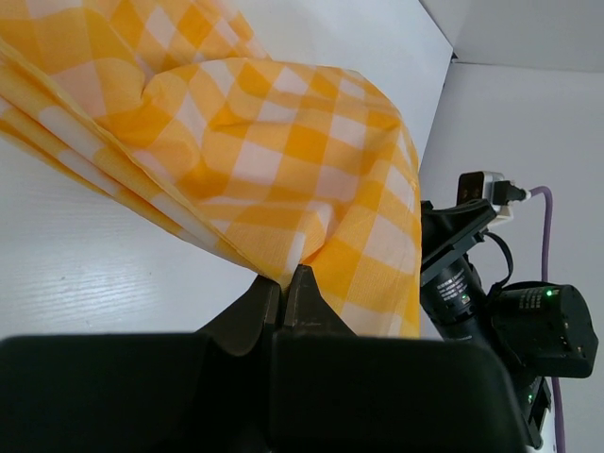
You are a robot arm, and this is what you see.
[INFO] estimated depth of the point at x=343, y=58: 19.3 inches
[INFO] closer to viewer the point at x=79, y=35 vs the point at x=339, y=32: The point at x=79, y=35
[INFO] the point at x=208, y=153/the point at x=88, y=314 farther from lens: The point at x=88, y=314
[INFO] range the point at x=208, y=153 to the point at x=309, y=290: 6.4 inches
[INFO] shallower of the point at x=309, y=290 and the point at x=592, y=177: The point at x=309, y=290
